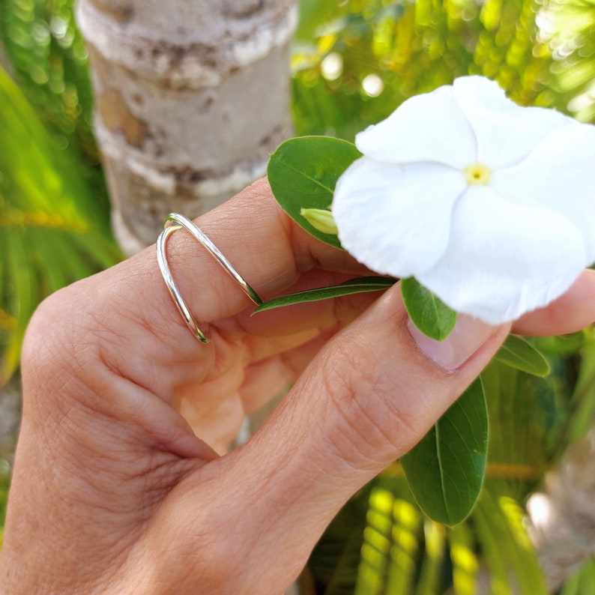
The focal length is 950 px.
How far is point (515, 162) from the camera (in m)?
0.13
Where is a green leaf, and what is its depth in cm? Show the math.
Position in the image: (450, 459)
Endpoints: (432, 518), (477, 378)
Span in pixels = √((477 - 432)² + (518 - 378)²) = 147 px
Real span ≈ 2.5 cm
Depth = focal length · real span / span in pixels = 950 · 2.5 / 147 = 16.2 cm
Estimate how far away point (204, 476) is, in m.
0.17
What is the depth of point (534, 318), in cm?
19.1
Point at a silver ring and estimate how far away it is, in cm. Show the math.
Position in the image: (212, 249)
Endpoints: (168, 214), (207, 342)
Span in pixels = √((207 - 168)² + (342 - 214)²) = 134 px
Real span ≈ 2.4 cm
Depth = focal length · real span / span in pixels = 950 · 2.4 / 134 = 17.0 cm
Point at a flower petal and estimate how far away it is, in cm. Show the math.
Position in the image: (503, 258)
Endpoints: (415, 276), (581, 244)
Span in pixels = √((581 - 415)² + (276 - 244)²) = 169 px
Real span ≈ 2.2 cm
Depth = focal length · real span / span in pixels = 950 · 2.2 / 169 = 12.4 cm
